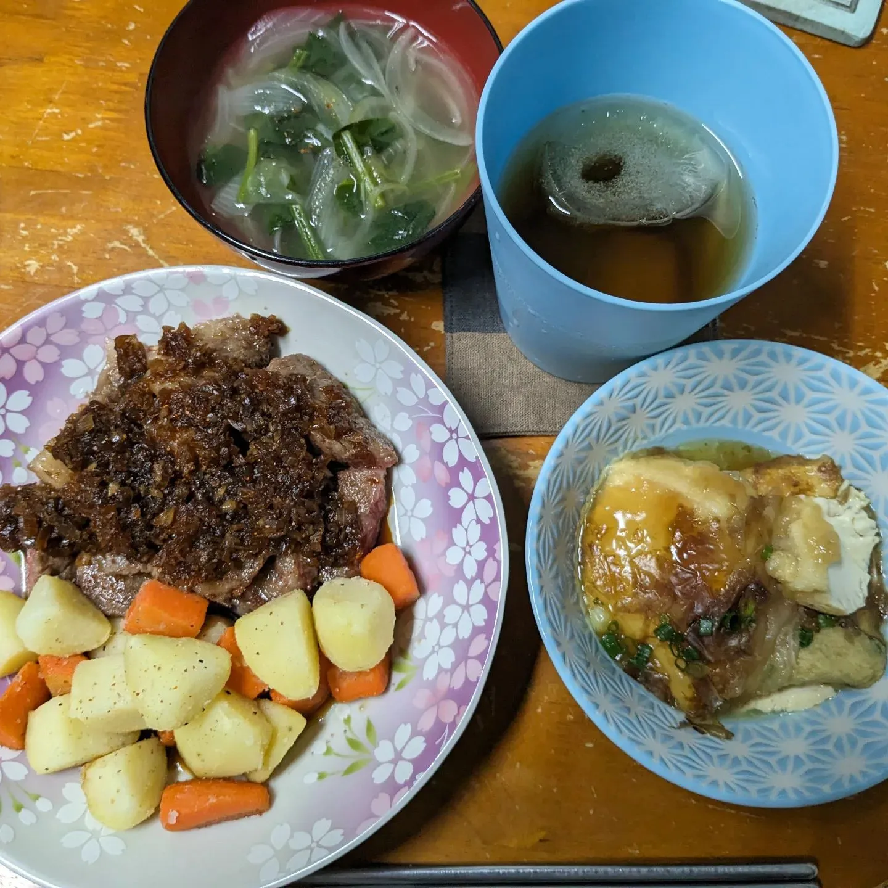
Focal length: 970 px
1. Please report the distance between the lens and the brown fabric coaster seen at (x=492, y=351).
approximately 36.5 centimetres
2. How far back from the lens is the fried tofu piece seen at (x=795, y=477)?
approximately 33.9 centimetres
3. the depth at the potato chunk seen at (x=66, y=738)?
approximately 32.8 centimetres
